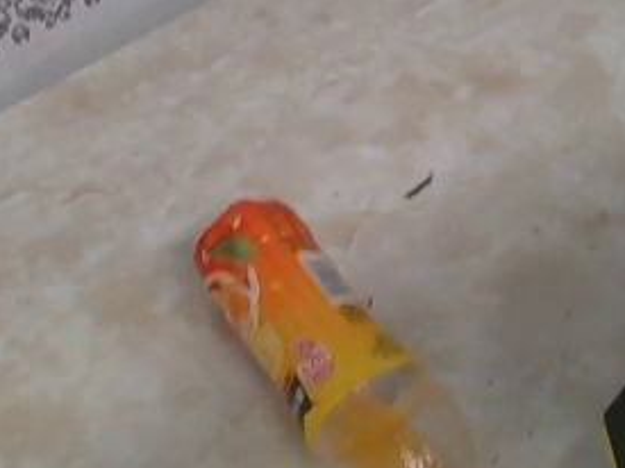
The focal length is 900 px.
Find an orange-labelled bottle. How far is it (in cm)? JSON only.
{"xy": [371, 410], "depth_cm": 37.4}
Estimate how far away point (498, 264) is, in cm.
48.4
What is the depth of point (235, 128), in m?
0.591
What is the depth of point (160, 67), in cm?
64.9
